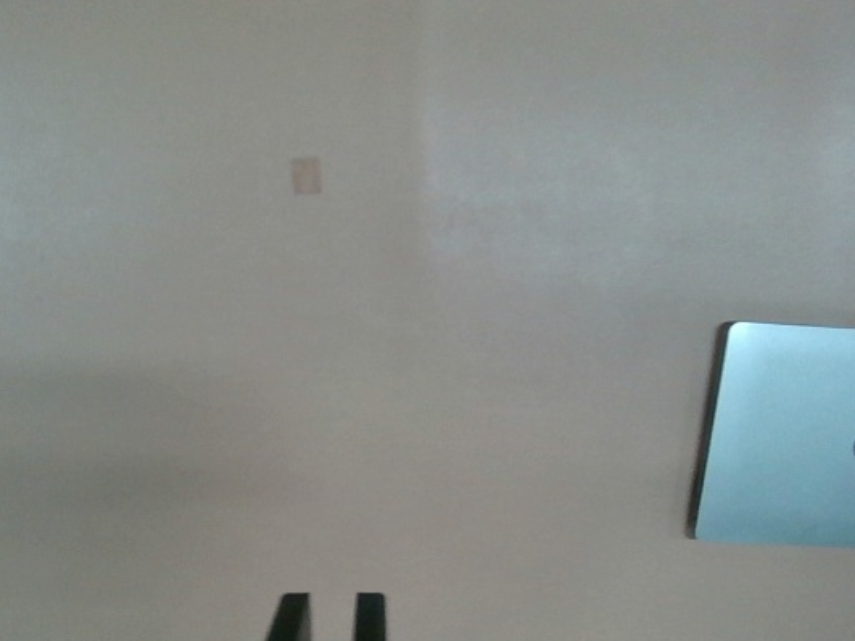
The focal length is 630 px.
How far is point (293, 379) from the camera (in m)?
0.558
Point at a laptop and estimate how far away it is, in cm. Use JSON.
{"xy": [793, 451], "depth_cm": 58.0}
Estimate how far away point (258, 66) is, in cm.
50.8
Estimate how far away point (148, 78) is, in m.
0.507
